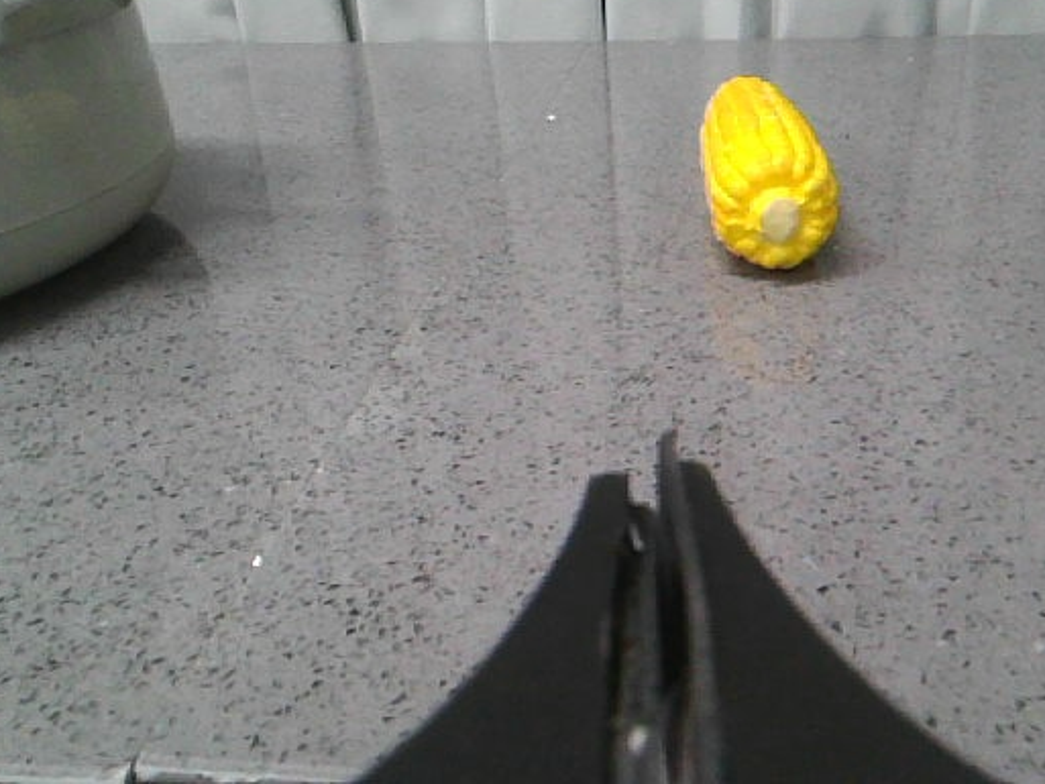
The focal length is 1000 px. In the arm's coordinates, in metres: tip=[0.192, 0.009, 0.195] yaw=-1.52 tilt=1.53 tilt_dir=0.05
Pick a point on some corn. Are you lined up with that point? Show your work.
Corn: pixel (768, 172)
Where the gripper would land if lowered straight down: below the image
Gap right in the image ~ 0.041 m
Gap up in the image ~ 0.248 m
Image right, in the arm's axes = (cos(yaw), sin(yaw)) = (cos(-1.52), sin(-1.52)) = (0.051, -0.999)
Image up, in the arm's axes = (-sin(yaw), cos(yaw)) = (0.999, 0.051)
Move = gap right * image right + gap up * image up = 0.041 * (0.051, -0.999) + 0.248 * (0.999, 0.051) = (0.250, -0.028) m
Goal = tip + move = (0.192, 0.009) + (0.250, -0.028) = (0.442, -0.019) m
Distance to move = sqrt(0.250**2 + (-0.028)**2) = 0.252 m
Lined up (within 0.02 m)? 0.252 >= 0.02, so no
